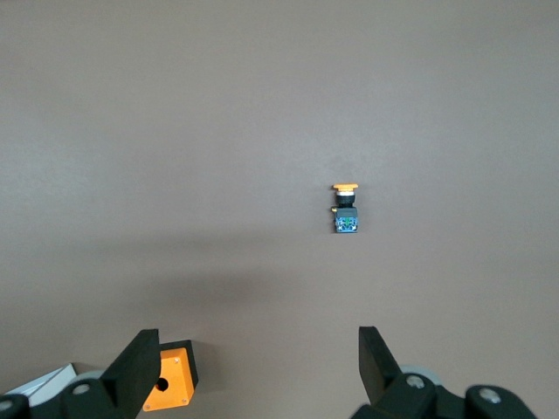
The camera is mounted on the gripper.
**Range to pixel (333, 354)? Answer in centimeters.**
The depth is 56.6 cm.

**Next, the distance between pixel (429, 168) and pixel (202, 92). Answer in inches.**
Best guess: 15.2 in.

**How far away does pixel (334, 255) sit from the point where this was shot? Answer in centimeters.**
55.6 cm.

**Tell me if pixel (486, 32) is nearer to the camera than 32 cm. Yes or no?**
no

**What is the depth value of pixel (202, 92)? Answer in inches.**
Maybe 21.3 in.

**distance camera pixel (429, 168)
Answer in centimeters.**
Depth: 54.2 cm.

